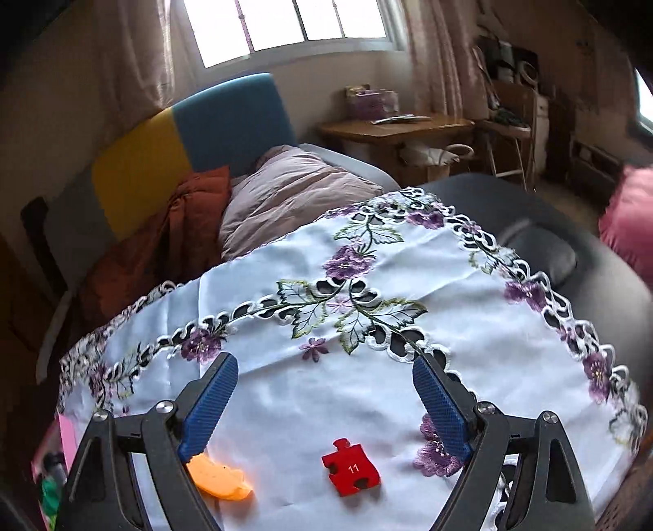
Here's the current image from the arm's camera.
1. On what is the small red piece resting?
The small red piece is resting on the white embroidered cloth.
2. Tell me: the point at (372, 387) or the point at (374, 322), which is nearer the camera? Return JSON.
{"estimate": "point at (372, 387)"}
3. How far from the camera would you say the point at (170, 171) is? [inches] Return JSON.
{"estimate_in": 25.5}
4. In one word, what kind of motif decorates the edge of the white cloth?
Floral
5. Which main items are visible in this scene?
The scene shows a cloth-covered surface, a red piece, an orange object, cushions, seating, a wooden table, a chair, curtains and a window.
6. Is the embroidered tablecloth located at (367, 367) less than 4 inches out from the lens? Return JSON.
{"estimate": false}
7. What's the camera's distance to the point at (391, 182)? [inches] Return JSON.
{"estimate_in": 19.9}
